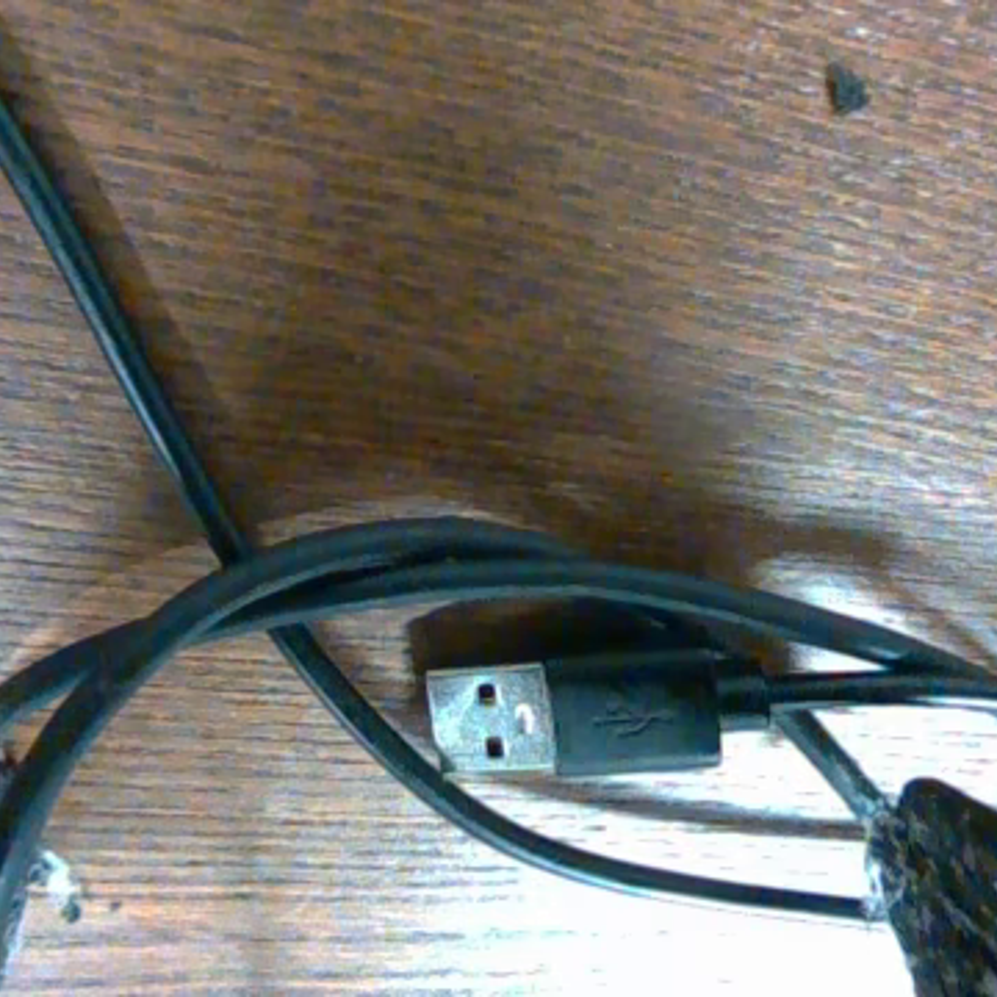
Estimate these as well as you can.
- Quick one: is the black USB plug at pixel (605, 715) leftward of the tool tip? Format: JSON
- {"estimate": false}
